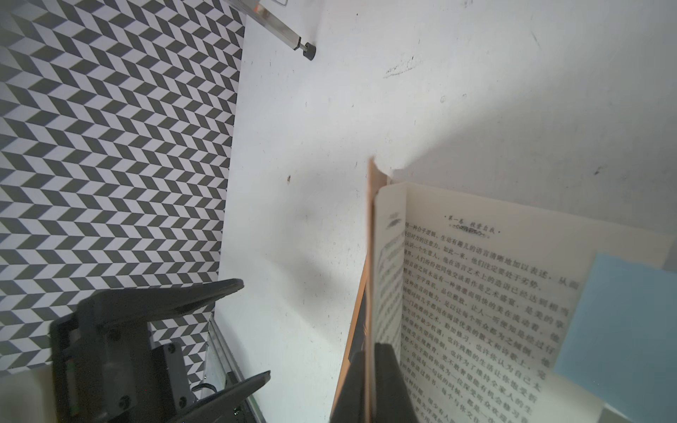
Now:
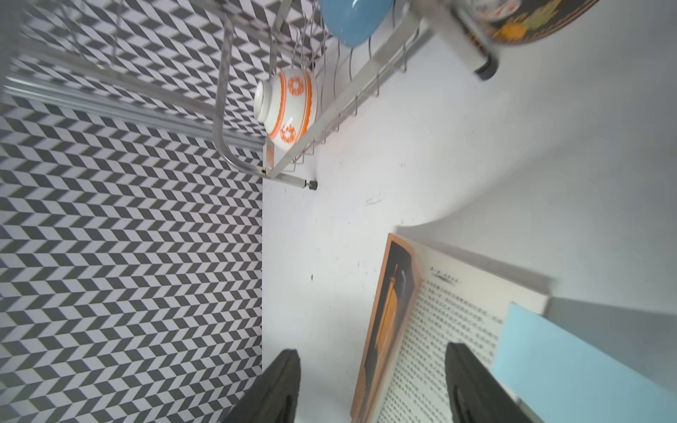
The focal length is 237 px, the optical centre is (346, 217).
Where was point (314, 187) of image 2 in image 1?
[311, 54]
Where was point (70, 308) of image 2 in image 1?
out of view
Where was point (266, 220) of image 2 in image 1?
[241, 106]
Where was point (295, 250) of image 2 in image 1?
[272, 143]
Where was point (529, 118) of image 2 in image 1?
out of view
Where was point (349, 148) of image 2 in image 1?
out of view
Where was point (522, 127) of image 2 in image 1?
out of view
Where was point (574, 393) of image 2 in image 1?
out of view
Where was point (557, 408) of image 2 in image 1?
out of view
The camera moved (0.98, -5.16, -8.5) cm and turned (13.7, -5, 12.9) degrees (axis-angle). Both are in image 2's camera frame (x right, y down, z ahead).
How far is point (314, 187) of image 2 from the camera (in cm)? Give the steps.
Same point in image 1: (311, 54)
Lens distortion: small, but non-square pixels can throw off triangulation
Depth by eye: about 38.9 cm
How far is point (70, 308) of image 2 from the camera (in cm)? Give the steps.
Same point in image 1: out of view, so can't triangulate
Depth by eye: about 48.4 cm
